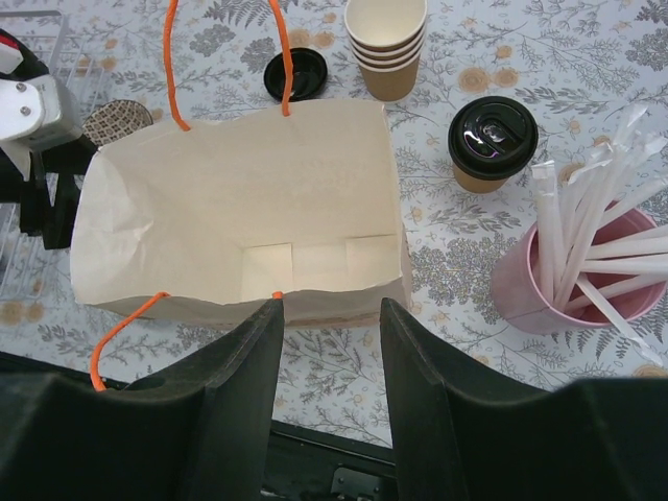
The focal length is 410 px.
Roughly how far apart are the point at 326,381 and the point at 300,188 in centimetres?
23.9

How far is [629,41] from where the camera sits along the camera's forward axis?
1.672ft

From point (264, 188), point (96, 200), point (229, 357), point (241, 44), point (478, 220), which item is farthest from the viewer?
point (241, 44)

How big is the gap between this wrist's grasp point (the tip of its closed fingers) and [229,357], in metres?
0.062

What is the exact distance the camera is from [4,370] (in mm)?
570

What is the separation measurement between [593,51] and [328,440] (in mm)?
583

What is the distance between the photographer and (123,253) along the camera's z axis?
0.994 ft

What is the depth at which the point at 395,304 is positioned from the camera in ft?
0.451

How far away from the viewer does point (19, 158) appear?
0.300 m

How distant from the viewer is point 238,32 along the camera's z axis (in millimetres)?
626

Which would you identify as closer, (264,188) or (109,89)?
(264,188)

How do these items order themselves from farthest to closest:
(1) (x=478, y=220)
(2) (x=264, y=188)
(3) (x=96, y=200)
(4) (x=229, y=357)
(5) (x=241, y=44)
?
(5) (x=241, y=44) → (1) (x=478, y=220) → (2) (x=264, y=188) → (3) (x=96, y=200) → (4) (x=229, y=357)

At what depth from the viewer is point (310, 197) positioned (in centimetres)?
39.8

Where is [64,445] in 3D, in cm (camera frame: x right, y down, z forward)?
(-2.4, 1.7, 3.6)

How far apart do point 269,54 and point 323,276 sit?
34.6cm

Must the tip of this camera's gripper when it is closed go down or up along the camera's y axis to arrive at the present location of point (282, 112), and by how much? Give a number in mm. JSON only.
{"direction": "up", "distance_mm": 115}

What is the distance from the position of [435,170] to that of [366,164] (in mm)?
216

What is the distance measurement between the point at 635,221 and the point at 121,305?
0.398 metres

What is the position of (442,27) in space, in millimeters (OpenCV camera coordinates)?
(149, -315, 563)

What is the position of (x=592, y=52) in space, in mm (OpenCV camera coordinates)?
(328, -257, 515)

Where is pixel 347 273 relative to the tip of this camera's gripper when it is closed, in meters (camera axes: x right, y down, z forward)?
(0.017, 0.004, 0.362)

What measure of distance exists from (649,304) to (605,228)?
0.263 feet

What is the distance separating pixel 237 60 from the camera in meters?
0.614

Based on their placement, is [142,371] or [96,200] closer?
[96,200]

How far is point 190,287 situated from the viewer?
0.400 m

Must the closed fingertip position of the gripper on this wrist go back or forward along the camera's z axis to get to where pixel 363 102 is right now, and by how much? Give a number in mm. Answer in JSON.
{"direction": "forward", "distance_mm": 110}

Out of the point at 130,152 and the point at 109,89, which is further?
the point at 109,89
